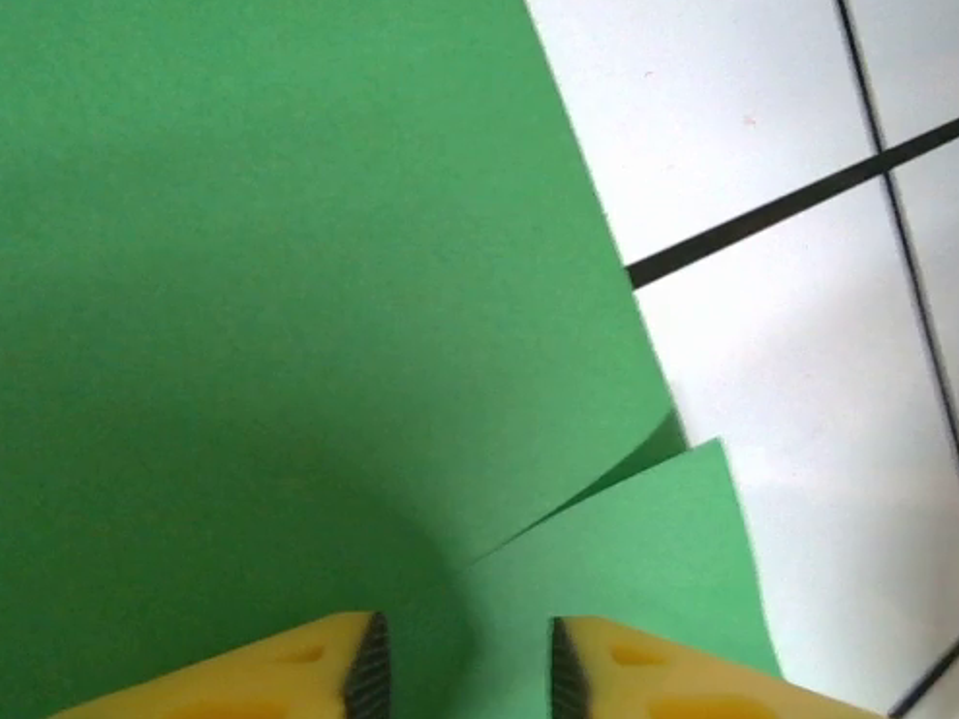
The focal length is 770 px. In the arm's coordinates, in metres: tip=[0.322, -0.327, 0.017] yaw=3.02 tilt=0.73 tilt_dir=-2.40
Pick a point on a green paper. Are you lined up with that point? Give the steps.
Green paper: pixel (239, 316)
Where the gripper would land if lowered straight down: (436, 633)
Offset right in the picture ≈ -0.027 m
Offset up in the picture ≈ 0.040 m
Picture right, in the arm's axes = (cos(yaw), sin(yaw)) = (cos(3.02), sin(3.02)) = (-0.993, 0.121)
Picture up, in the arm's axes = (-sin(yaw), cos(yaw)) = (-0.121, -0.993)
Move = offset right × picture right + offset up × picture up = -0.027 × (-0.993, 0.121) + 0.040 × (-0.121, -0.993) = (0.022, -0.043) m
Goal = tip + move = (0.322, -0.327) + (0.022, -0.043) = (0.344, -0.370) m
Distance to move = √(0.022² + (-0.043)²) = 0.048 m
Lined up (within 0.02 m)? 0.048 ≥ 0.02, so no
